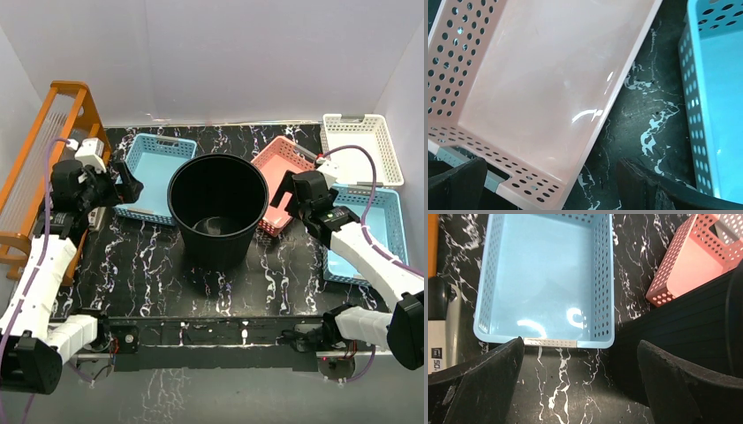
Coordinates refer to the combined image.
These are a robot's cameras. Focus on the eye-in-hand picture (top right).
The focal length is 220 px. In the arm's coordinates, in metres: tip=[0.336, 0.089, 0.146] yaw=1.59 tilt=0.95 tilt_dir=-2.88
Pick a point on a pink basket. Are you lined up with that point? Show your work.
Pink basket: pixel (534, 89)
Where the gripper would land if lowered vertically: (586, 154)
Gap right in the image ≈ -0.068 m
Gap up in the image ≈ 0.082 m
Image right, in the arm's axes = (cos(yaw), sin(yaw)) = (cos(1.59), sin(1.59)) = (-0.019, 1.000)
Image up, in the arm's axes = (-sin(yaw), cos(yaw)) = (-1.000, -0.019)
Move = gap right × image right + gap up × image up = -0.068 × (-0.019, 1.000) + 0.082 × (-1.000, -0.019) = (-0.081, -0.070) m
Target = tip + move = (0.336, 0.089) + (-0.081, -0.070) = (0.255, 0.019) m
Distance to move = √((-0.081)² + (-0.070)²) = 0.107 m
Lined up (within 0.02 m)? 0.107 ≥ 0.02, so no
